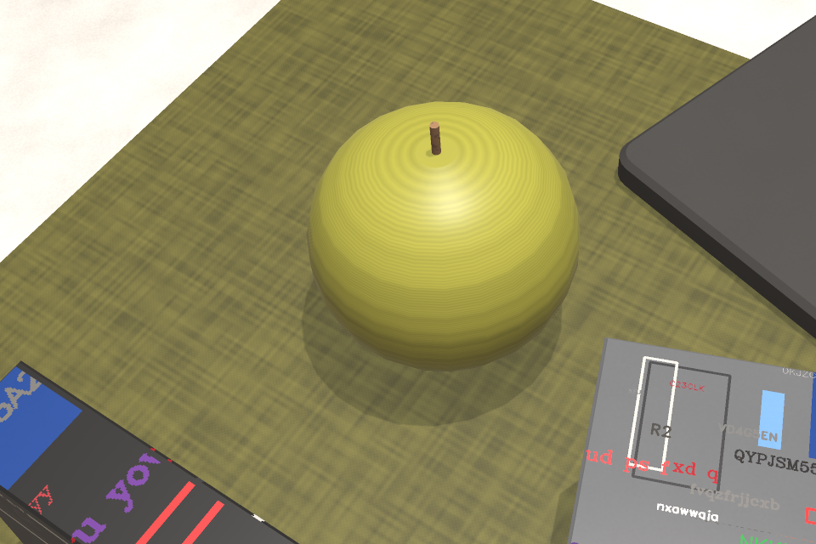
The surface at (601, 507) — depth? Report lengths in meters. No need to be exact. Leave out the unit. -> 0.24
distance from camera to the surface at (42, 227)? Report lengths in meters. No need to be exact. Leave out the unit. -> 0.39
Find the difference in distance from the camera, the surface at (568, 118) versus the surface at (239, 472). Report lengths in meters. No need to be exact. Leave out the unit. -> 0.07
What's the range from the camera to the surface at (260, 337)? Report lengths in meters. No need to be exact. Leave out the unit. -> 0.36
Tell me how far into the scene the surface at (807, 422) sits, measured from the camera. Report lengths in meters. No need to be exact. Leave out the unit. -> 0.25
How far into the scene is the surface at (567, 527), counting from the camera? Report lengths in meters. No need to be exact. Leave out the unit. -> 0.31
